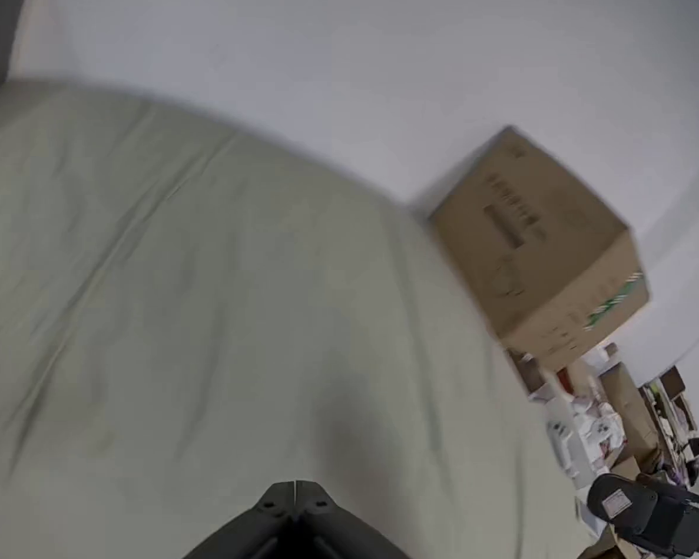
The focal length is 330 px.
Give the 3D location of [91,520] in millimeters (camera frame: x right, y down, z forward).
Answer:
(-181, 166, 144)

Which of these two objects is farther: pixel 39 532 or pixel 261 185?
pixel 261 185

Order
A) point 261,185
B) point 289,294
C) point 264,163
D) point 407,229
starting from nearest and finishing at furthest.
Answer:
point 289,294
point 261,185
point 264,163
point 407,229

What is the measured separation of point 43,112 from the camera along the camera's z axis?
1.498ft

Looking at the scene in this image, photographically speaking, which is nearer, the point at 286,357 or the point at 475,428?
the point at 286,357

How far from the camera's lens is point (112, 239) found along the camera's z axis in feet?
1.131

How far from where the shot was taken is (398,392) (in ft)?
1.515

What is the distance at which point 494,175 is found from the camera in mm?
1058

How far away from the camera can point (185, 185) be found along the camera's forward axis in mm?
520

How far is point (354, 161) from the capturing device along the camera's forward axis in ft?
3.622

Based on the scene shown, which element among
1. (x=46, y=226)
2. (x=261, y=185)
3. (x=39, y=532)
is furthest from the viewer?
(x=261, y=185)

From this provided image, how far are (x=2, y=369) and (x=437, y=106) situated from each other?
1228 mm

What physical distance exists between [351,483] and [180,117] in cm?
90.0

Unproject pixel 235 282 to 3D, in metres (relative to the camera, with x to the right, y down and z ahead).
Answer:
(-0.147, 0.001, 0.420)

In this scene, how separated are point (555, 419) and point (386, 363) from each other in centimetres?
63.2

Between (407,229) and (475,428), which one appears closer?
(475,428)

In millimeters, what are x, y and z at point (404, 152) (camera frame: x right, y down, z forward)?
(199, -444, 1128)

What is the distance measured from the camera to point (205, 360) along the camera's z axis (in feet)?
1.014

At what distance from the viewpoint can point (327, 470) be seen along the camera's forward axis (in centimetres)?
30.1

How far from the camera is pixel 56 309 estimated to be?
0.240 m

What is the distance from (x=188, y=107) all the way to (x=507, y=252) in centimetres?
99.9

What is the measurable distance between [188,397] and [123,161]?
0.450 metres

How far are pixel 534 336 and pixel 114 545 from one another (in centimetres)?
105.7
